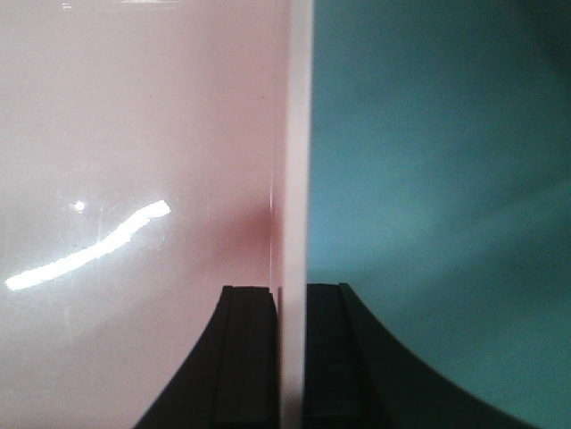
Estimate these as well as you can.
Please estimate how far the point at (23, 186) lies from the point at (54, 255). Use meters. That's roughly 0.030 meters.
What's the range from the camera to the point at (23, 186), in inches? Roughly 7.1 inches from the viewpoint.
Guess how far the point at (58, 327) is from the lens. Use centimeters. It's 17.9 centimeters away.
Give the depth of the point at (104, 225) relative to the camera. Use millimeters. The camera is 184 millimeters from the point at (104, 225).
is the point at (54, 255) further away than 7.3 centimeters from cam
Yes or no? Yes
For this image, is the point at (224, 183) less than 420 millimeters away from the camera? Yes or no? Yes
